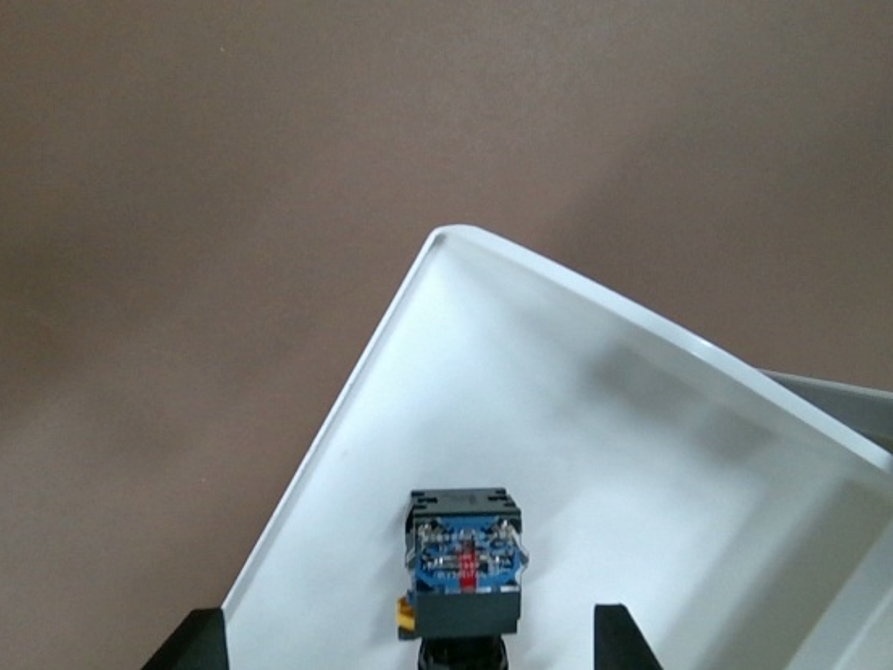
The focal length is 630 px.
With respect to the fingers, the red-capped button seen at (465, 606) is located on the right.
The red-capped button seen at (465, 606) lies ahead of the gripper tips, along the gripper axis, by 18 millimeters.
